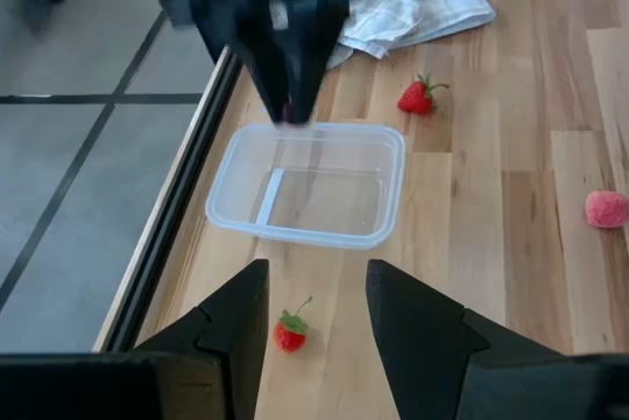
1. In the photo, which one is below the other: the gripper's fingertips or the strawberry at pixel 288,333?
The strawberry at pixel 288,333
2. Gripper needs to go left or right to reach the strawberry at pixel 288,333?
Left
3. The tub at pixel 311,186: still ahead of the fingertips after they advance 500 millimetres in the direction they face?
No
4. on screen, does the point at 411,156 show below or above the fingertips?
Above
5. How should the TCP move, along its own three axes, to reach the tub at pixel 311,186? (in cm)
Right 1.1 centimetres, then down 5.3 centimetres, then forward 28.7 centimetres
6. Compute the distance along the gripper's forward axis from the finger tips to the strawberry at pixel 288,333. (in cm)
16.6 centimetres
